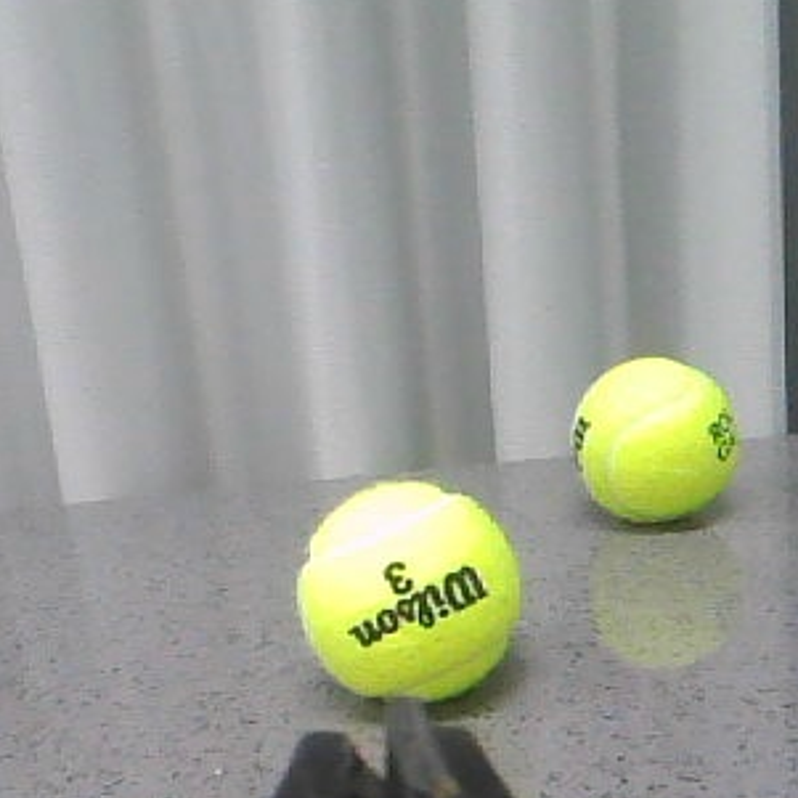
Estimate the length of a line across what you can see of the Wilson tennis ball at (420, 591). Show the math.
True span ≈ 6.7 cm
Edges: (298, 591), (520, 591)
Span in the image = 520 − 298 = 222 px
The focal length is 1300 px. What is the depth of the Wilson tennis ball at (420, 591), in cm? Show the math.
Distance = focal length × true span ÷ span in the image = 1300 × 6.7 ÷ 222 = 39.2 cm
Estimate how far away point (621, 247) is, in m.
0.658
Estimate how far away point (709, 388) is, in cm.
52.7
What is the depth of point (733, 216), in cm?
63.4
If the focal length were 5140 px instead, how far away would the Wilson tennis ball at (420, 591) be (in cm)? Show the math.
Distance = focal length × true span ÷ span in the image = 5140 × 6.7 ÷ 222 = 155.1 cm
